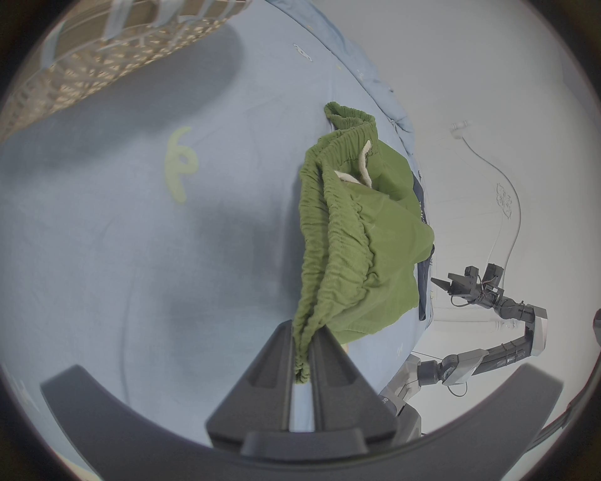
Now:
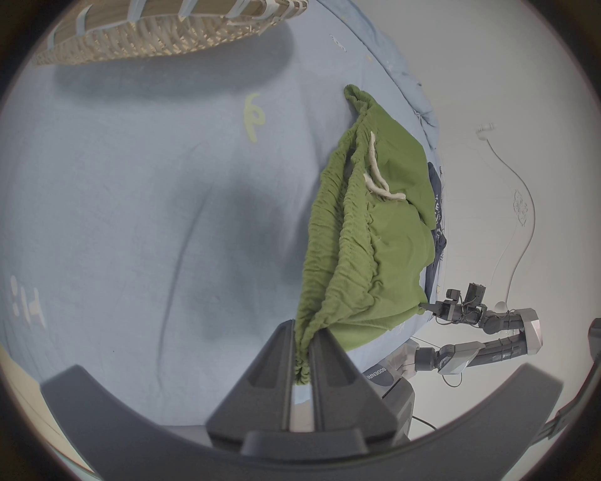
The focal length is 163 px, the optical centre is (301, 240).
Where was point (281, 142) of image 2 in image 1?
[222, 192]
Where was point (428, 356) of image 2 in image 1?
[430, 369]
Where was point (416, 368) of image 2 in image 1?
[420, 384]
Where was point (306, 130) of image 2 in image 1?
[259, 166]
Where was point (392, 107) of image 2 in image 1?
hidden
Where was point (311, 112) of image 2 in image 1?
[267, 139]
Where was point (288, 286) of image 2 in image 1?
hidden
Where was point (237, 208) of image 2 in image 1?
[170, 302]
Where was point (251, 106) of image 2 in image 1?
[177, 147]
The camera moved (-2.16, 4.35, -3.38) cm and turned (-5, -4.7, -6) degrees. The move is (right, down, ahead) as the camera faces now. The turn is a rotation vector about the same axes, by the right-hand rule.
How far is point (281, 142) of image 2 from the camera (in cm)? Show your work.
In image 1: (222, 192)
Lens distortion: too large to triangulate
Depth by eye ≈ 13.3 cm
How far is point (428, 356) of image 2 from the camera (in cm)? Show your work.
In image 1: (430, 369)
Lens distortion: too large to triangulate
Depth by eye ≈ 37.5 cm
